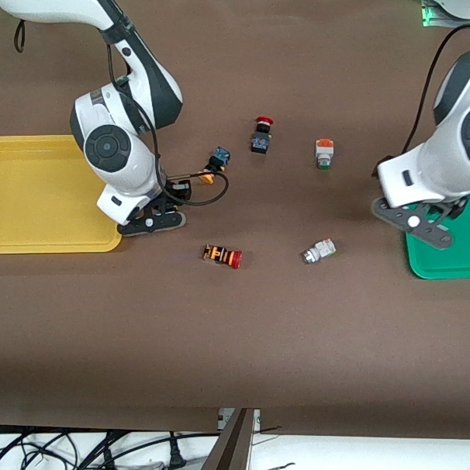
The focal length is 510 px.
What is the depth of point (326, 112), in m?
1.169
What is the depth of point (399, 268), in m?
1.051
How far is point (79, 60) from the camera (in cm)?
121.2
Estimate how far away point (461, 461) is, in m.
0.946
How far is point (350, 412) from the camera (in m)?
0.964
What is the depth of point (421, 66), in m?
1.204
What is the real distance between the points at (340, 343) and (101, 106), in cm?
63.5
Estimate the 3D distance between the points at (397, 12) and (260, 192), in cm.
58.3
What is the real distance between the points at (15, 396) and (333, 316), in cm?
63.9
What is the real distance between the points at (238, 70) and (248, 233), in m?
0.400
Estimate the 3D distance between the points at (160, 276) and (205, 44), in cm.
56.4
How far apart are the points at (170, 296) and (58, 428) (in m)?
0.316
